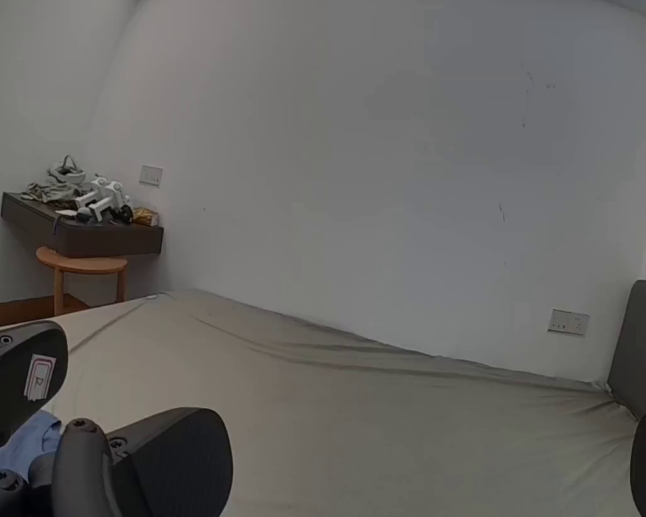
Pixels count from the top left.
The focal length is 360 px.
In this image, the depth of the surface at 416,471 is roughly 0.67 m.
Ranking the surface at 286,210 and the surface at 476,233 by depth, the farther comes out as the surface at 286,210.
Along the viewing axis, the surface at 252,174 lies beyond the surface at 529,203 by 0.40 m.
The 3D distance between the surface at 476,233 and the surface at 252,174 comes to 1.04 m.
